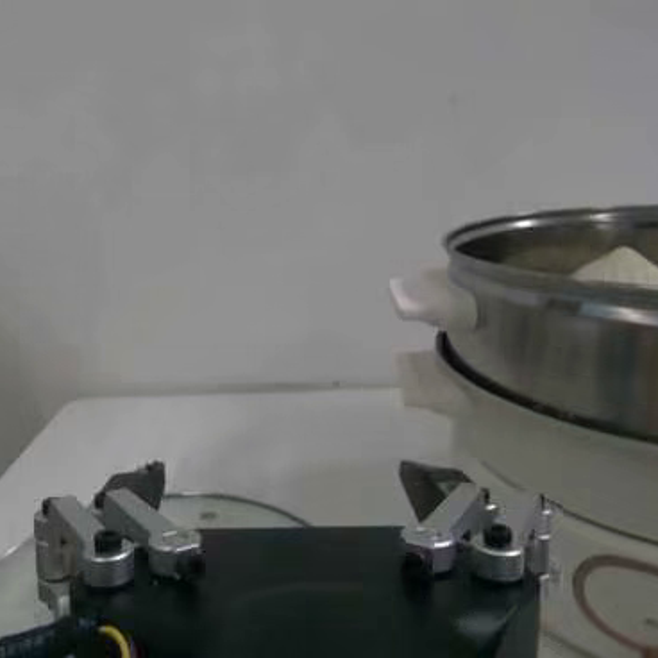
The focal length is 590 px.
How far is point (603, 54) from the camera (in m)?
0.587
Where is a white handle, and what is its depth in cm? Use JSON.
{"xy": [430, 301], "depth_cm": 35.1}
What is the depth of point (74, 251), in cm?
69.4
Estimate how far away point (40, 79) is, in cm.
63.7
